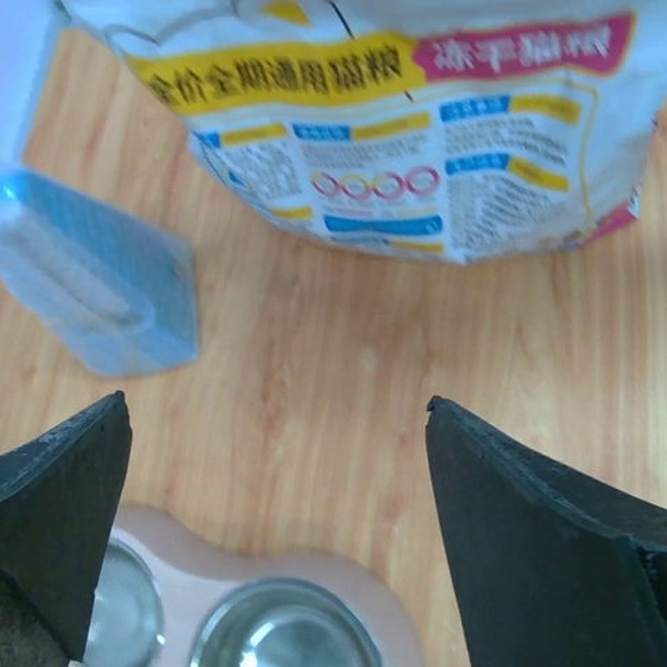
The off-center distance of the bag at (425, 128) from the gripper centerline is 7 centimetres right.
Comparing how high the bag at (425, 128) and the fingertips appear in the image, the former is higher.
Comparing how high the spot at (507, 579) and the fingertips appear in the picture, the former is lower.
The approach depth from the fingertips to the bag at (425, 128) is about 19 centimetres.
